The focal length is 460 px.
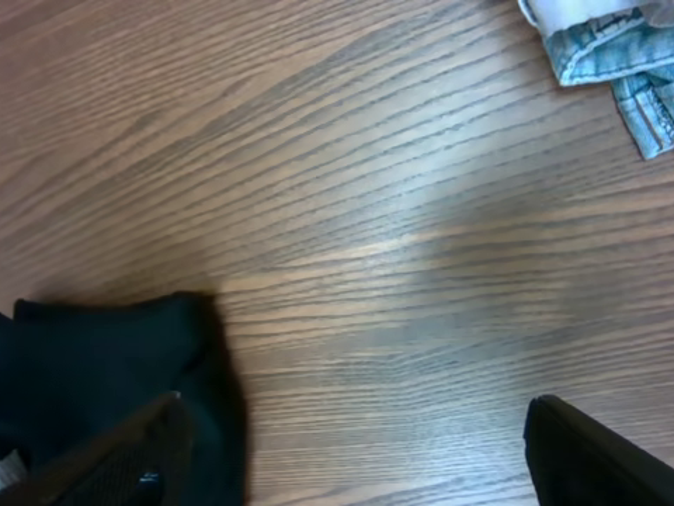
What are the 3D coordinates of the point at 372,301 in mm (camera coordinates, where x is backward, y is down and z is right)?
(-291, 31, 23)

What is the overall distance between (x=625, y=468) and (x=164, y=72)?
12.68 inches

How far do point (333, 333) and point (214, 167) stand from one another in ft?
0.443

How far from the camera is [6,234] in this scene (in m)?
0.366

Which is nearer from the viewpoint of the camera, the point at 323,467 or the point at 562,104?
the point at 562,104

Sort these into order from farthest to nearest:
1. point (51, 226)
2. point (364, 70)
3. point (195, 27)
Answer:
point (51, 226) → point (195, 27) → point (364, 70)

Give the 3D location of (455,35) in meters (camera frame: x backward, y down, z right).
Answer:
(-0.248, -0.120, 0.066)

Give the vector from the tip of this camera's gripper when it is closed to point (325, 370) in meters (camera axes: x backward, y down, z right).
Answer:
(-0.215, 0.045, -0.012)

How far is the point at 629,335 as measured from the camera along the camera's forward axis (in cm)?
25.0

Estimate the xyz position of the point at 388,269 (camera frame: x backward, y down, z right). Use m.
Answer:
(-0.284, 0.010, 0.032)

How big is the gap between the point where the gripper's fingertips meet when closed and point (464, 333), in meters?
0.198

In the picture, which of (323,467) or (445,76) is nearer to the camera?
(445,76)

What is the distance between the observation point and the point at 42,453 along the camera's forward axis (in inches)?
13.01

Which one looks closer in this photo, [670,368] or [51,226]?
[670,368]

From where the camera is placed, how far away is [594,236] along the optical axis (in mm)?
246

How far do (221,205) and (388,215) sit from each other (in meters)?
0.113

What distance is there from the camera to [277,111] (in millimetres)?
286

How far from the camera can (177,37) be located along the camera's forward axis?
0.970 ft

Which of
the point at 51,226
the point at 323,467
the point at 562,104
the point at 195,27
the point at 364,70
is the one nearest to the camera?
the point at 562,104

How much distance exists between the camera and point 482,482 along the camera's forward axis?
0.292 meters

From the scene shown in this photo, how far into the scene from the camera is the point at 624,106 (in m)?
0.224

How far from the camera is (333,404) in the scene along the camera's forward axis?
0.312 m

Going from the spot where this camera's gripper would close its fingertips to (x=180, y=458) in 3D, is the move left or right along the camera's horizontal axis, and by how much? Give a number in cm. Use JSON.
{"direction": "left", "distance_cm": 3.6}

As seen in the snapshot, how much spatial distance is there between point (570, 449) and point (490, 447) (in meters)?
0.239

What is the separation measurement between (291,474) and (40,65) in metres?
0.343

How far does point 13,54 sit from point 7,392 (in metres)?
0.238

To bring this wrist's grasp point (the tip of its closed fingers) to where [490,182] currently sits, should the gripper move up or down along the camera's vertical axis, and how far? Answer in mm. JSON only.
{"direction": "up", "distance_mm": 75}
